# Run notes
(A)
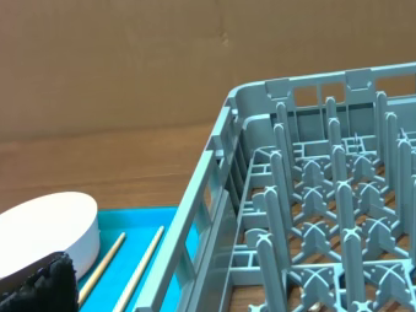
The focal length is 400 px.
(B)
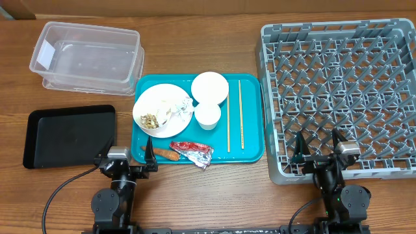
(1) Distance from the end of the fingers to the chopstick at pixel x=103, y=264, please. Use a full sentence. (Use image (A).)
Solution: The chopstick at pixel x=103, y=264 sits 33.1 centimeters from the gripper's fingertips.
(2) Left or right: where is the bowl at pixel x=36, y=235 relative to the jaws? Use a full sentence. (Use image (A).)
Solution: In the photo, the bowl at pixel x=36, y=235 is found to the left of the gripper.
